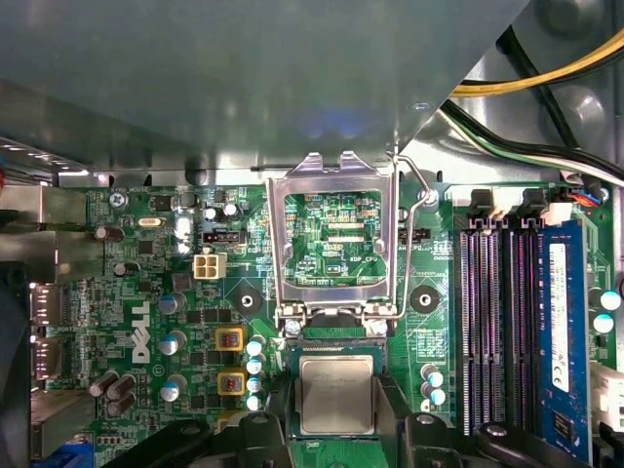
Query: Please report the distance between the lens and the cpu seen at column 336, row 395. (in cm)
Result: Roughly 15.6 centimeters from the viewpoint.
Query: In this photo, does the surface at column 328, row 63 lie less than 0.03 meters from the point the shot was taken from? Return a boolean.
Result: false
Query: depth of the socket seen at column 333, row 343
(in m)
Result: That's 0.157 meters.
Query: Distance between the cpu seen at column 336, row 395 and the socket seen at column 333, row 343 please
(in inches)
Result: I'd say 0.8 inches.
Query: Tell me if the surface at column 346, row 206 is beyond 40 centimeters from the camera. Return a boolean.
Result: false
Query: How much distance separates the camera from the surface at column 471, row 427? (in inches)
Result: The surface at column 471, row 427 sits about 6.2 inches away.
